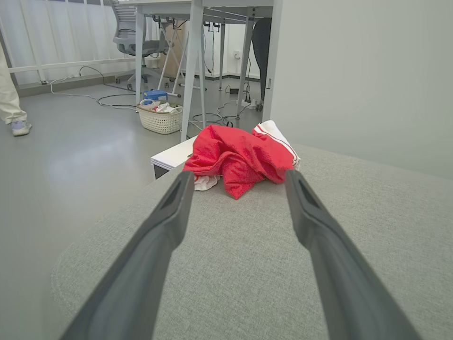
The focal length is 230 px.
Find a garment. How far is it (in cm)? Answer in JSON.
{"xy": [240, 158], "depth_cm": 34.5}
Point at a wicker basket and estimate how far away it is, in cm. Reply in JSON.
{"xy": [161, 117], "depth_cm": 142.4}
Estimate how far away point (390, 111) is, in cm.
62.6
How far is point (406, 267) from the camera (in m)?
0.25
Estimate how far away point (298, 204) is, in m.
0.09
